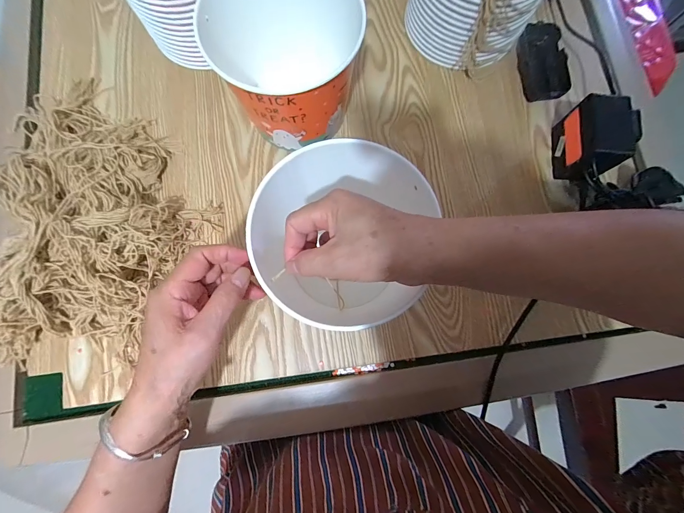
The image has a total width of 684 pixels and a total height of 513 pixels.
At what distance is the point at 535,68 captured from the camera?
0.423 meters

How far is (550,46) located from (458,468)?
0.551m

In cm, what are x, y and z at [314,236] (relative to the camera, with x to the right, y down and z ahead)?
(-2.4, -1.9, 26.4)

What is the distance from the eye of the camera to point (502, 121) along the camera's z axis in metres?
0.422

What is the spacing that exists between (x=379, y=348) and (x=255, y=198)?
0.758 feet

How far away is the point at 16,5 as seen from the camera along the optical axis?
448 millimetres

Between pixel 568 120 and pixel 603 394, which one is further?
pixel 603 394

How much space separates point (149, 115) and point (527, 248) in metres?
0.489

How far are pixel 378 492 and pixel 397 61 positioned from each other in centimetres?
53.5

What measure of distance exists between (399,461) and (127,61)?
0.631 m

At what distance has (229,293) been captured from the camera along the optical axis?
234mm

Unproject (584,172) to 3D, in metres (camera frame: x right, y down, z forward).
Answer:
(0.297, -0.103, 0.364)

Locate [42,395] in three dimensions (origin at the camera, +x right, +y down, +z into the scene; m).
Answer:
(-0.380, 0.176, 0.378)

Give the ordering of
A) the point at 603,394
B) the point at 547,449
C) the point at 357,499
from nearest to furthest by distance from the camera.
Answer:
the point at 357,499
the point at 603,394
the point at 547,449

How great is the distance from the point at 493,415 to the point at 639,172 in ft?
3.217

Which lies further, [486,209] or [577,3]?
[577,3]

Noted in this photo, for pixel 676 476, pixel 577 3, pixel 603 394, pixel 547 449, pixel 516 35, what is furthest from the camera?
pixel 547 449

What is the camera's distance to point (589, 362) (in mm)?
383

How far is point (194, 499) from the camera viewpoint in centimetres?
50.4

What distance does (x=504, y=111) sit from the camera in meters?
0.425

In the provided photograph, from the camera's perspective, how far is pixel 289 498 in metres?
0.281

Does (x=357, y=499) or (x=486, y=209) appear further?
(x=486, y=209)

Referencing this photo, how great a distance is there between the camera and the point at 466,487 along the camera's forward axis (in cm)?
26.2
